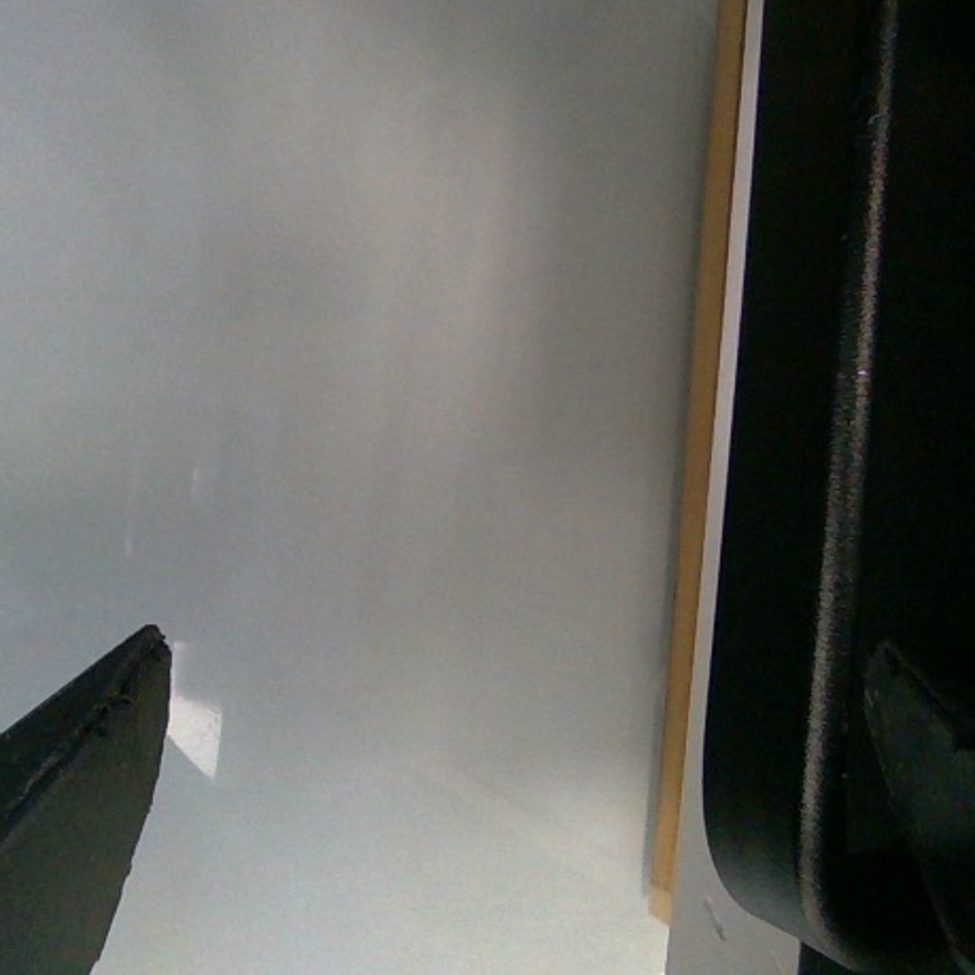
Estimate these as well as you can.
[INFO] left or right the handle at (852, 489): Right.
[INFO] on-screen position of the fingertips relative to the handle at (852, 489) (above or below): Below.
